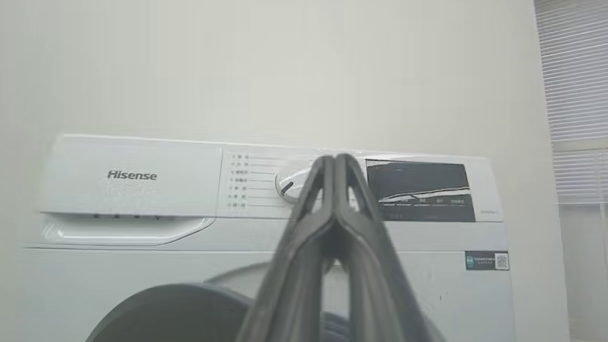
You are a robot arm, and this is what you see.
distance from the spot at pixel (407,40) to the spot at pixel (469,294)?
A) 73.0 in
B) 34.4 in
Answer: B
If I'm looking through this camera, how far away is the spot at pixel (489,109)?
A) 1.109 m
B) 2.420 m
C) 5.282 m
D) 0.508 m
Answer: A
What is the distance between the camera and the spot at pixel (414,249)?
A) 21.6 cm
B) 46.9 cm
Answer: B
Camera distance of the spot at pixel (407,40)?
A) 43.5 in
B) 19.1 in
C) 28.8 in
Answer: A
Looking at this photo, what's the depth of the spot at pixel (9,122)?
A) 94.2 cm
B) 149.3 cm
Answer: A
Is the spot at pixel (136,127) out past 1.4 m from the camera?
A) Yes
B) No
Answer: B
